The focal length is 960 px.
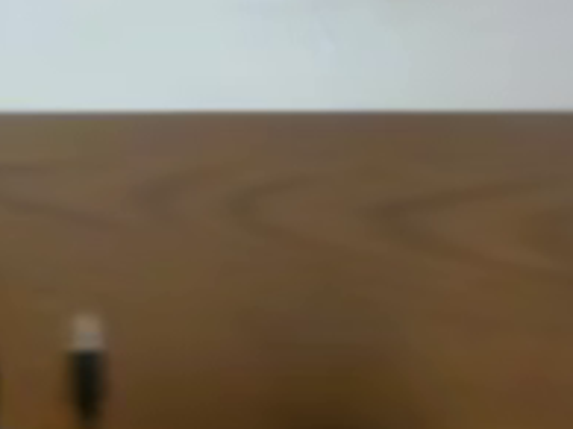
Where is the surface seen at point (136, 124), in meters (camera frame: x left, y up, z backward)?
(0.120, 0.070, -0.760)

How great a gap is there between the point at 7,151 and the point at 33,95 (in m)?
0.065

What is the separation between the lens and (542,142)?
55.7 centimetres

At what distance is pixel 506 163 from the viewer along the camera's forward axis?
55.3cm

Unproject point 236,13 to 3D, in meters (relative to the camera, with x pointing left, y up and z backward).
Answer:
(0.036, 0.136, -0.662)

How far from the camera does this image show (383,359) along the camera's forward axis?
1.509ft

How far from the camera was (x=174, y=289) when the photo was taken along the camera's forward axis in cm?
56.3

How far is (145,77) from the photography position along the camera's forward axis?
755 mm

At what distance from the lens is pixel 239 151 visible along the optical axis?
26.43 inches

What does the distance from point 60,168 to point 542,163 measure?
15.05 inches

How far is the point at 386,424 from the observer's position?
42.6 cm

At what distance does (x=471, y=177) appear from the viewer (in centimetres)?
55.4

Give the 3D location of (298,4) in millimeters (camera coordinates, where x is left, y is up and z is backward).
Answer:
(-6, 134, -629)

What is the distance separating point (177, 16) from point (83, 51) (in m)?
0.118

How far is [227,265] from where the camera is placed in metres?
0.565

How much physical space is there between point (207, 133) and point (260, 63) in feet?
0.225
